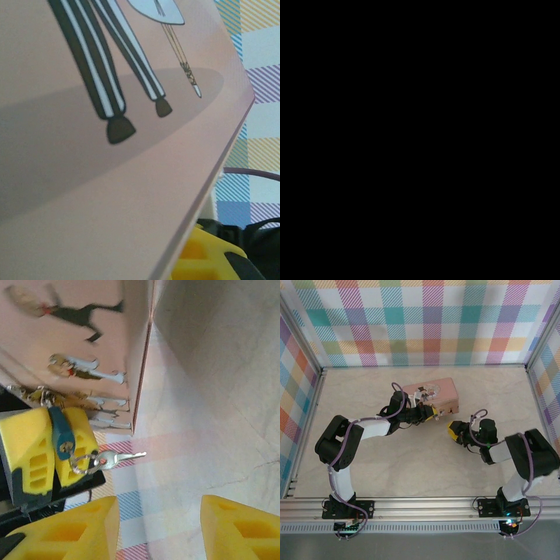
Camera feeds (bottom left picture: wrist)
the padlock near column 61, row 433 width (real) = 1.1cm
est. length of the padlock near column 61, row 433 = 3.4cm
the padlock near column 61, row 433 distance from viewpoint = 13.0cm
